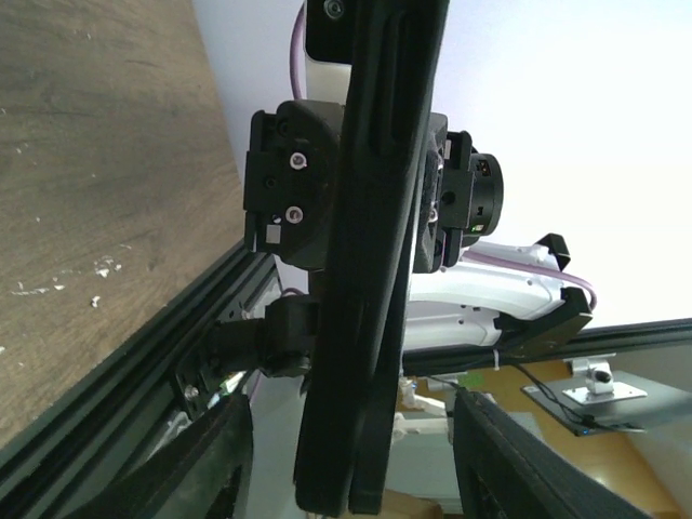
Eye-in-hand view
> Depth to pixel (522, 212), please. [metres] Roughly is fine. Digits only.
0.74
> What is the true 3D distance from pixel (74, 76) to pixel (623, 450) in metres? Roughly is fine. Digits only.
4.12
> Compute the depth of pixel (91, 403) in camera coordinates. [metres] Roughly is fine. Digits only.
0.33
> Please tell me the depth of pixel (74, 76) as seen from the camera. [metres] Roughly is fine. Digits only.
0.36
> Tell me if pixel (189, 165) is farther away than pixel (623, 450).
no
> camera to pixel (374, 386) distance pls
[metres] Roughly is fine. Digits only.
0.08
